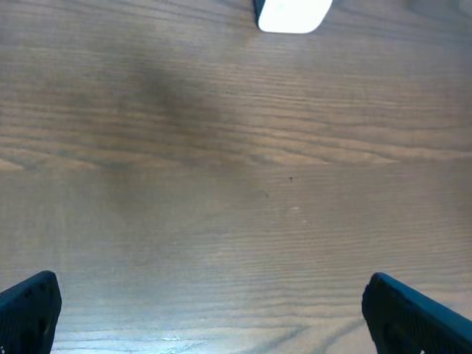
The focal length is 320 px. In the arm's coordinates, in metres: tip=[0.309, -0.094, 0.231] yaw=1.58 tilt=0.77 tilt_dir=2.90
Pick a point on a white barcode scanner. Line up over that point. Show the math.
White barcode scanner: at (287, 16)
Going straight down, the gripper lands at: (153, 276)
Error right in the picture ≈ 0.147 m
Error up in the picture ≈ 0.318 m
Picture right, in the arm's axes = (cos(yaw), sin(yaw)) = (cos(1.58), sin(1.58)) = (-0.009, 1.000)
Picture up, in the arm's axes = (-sin(yaw), cos(yaw)) = (-1.000, -0.009)
Move = error right × picture right + error up × picture up = 0.147 × (-0.009, 1.000) + 0.318 × (-1.000, -0.009) = (-0.319, 0.144) m
New position = tip + move = (0.309, -0.094) + (-0.319, 0.144) = (-0.010, 0.050) m
Length of the move = √((-0.319)² + 0.144²) = 0.350 m
Lined up before moving (within 0.02 m)? 0.350 ≥ 0.02, so no
